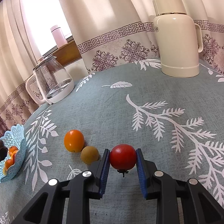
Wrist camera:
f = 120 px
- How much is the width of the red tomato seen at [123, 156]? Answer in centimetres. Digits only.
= 2.8
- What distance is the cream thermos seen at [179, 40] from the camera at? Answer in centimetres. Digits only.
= 20.6
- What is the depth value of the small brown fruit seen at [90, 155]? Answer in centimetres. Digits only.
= 15.4
